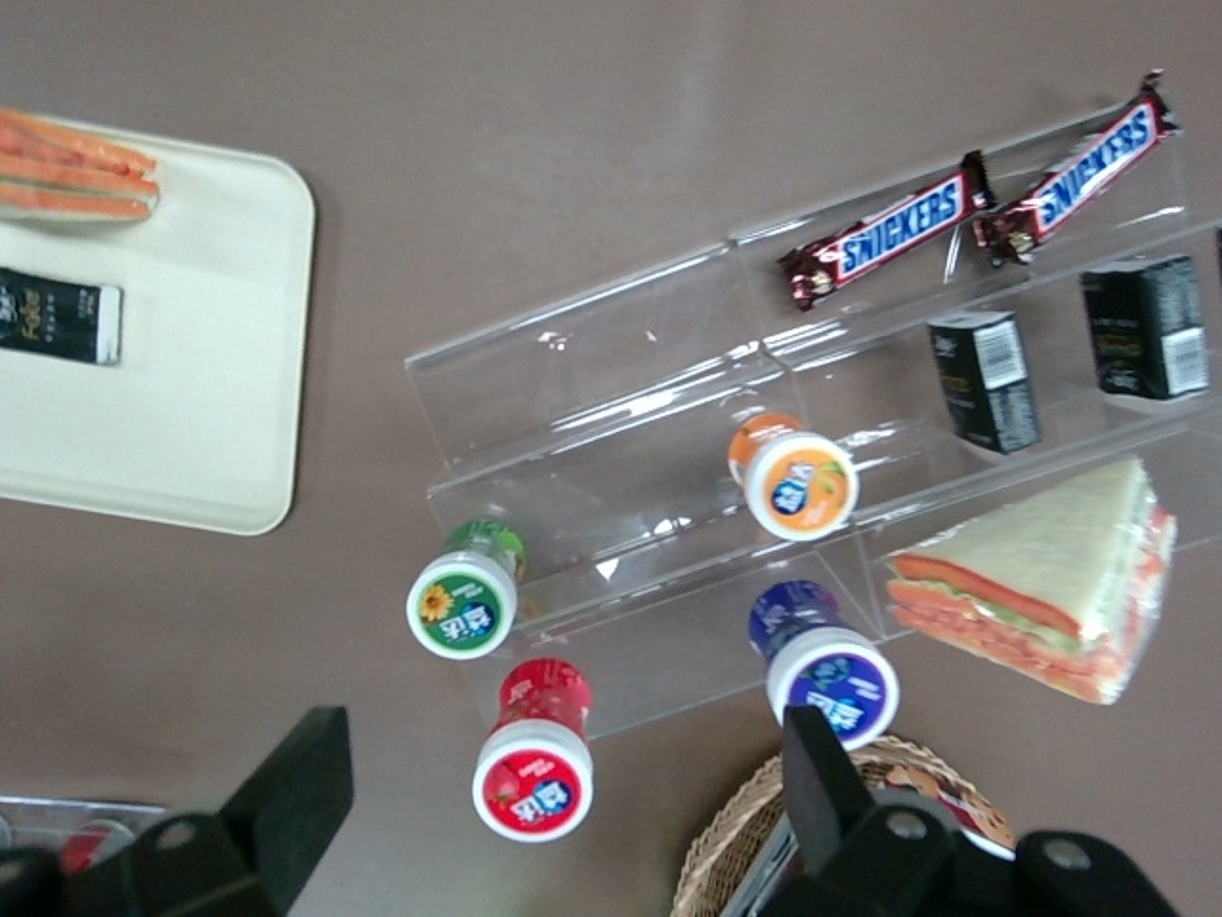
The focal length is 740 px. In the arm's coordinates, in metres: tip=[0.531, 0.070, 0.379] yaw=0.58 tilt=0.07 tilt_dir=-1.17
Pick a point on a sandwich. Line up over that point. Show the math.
Sandwich: at (1045, 583)
Spot straight below the gripper: (614, 428)
Gap right in the picture ≈ 0.192 m
Gap up in the picture ≈ -0.037 m
Picture right, in the arm's axes = (cos(yaw), sin(yaw)) = (cos(0.58), sin(0.58)) = (0.836, 0.548)
Picture up, in the arm's axes = (-sin(yaw), cos(yaw)) = (-0.548, 0.836)
Move = gap right × picture right + gap up × picture up = 0.192 × (0.836, 0.548) + (-0.037) × (-0.548, 0.836) = (0.181, 0.074) m
Goal = tip + move = (0.531, 0.070) + (0.181, 0.074) = (0.712, 0.144) m
Distance to move = √(0.181² + 0.074²) = 0.196 m
Lined up before moving (within 0.02 m)? 0.196 ≥ 0.02, so no
